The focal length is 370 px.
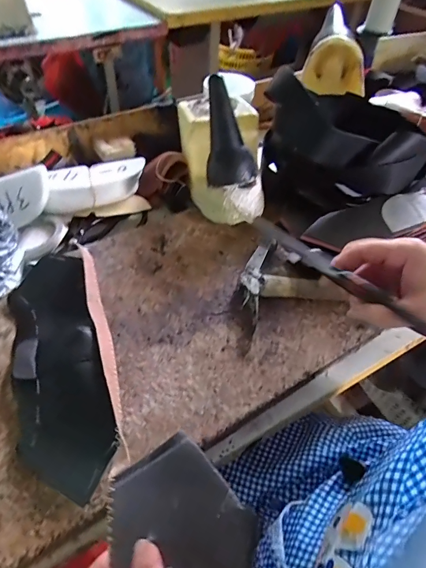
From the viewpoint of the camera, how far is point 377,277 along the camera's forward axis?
312 mm

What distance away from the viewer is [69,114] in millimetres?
2041

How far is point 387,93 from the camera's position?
0.783 meters

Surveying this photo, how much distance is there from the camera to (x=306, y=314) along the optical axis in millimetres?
441

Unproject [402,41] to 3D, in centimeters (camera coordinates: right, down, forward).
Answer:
(41.2, -52.6, 80.9)

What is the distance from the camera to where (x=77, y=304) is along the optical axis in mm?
415

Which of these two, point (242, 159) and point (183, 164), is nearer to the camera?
point (242, 159)

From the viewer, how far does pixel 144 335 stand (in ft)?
1.367

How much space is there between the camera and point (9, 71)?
1.479 m

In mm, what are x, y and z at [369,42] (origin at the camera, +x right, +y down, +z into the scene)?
(346, -534, 823)

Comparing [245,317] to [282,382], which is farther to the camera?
[245,317]

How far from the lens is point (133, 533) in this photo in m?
0.253

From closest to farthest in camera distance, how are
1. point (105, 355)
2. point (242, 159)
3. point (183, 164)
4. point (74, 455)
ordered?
point (74, 455)
point (105, 355)
point (242, 159)
point (183, 164)

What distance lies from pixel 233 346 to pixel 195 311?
0.206 ft

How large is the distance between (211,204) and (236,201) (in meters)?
0.046

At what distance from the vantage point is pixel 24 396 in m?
0.343

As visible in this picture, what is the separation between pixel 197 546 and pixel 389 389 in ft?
2.233

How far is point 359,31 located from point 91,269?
2.717 feet

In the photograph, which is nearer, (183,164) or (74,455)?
(74,455)

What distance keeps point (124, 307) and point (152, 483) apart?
219 mm

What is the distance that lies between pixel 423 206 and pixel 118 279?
0.393 meters

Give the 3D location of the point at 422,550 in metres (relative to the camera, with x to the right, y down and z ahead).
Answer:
(0.100, 0.127, 0.178)

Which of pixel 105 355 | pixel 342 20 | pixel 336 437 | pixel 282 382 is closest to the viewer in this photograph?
pixel 105 355
